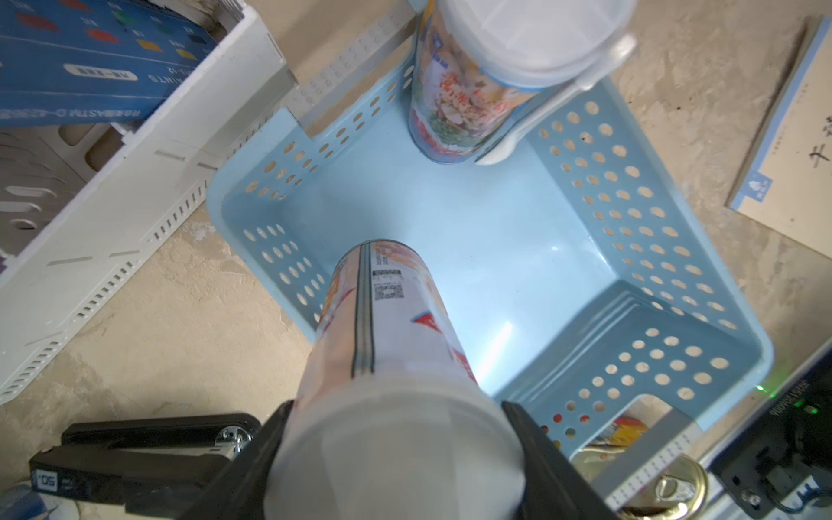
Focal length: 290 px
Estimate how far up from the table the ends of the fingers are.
The drop is 15.0 cm.
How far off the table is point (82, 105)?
It's 11.2 cm up.
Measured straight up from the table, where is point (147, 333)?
Its height is 0.0 cm.
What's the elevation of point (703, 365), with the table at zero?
It's 6.9 cm up.
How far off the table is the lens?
It's 23.8 cm up.
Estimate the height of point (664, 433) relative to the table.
Its height is 8.2 cm.
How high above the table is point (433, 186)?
It's 0.0 cm up.
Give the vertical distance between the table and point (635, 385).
Its height is 4.9 cm.
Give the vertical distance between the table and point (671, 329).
It's 3.9 cm up.
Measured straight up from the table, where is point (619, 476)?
Its height is 8.2 cm.
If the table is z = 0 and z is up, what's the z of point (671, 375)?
Its height is 6.0 cm.
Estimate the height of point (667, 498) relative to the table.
It's 4.5 cm up.
